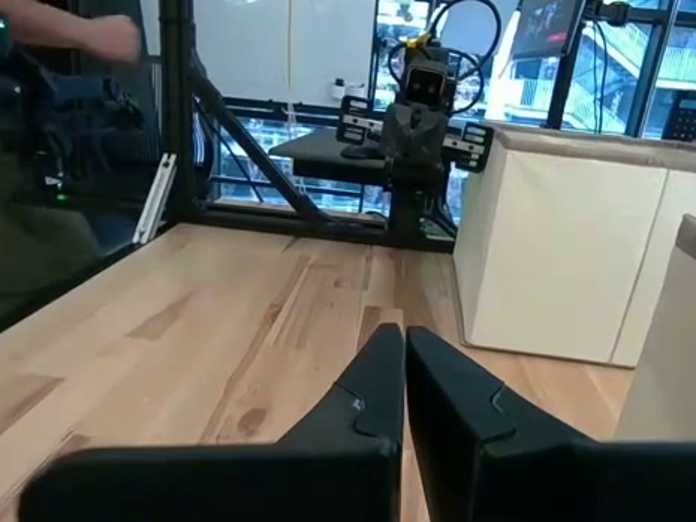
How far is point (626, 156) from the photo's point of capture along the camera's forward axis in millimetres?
404

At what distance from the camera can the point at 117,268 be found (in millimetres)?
606

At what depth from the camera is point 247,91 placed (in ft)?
10.505

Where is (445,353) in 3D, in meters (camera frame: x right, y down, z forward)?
(0.018, 0.017, 0.088)

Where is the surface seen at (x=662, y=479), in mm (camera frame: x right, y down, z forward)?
(23, 16, 35)

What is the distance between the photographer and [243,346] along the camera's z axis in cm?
45.9

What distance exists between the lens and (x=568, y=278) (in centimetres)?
44.8

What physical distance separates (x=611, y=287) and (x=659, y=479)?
0.469 m

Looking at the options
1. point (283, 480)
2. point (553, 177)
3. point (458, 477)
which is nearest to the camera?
point (283, 480)

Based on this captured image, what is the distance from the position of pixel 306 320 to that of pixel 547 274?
247 millimetres

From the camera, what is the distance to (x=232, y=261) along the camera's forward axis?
2.190 ft

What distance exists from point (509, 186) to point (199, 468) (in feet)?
1.395

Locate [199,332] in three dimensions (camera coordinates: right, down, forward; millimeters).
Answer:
(-144, 70, 477)

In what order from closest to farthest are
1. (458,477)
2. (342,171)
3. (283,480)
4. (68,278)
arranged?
(283,480) → (458,477) → (68,278) → (342,171)

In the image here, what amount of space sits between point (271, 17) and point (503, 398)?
3.396 meters

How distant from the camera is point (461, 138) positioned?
1.887 ft

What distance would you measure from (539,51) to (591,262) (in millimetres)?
1077

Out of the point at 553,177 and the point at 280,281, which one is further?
the point at 280,281

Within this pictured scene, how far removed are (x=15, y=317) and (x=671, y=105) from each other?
8.691ft

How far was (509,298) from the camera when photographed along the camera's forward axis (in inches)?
18.19

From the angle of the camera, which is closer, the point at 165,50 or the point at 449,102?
the point at 449,102

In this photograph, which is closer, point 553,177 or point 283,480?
point 283,480

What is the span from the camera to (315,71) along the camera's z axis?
315.4cm
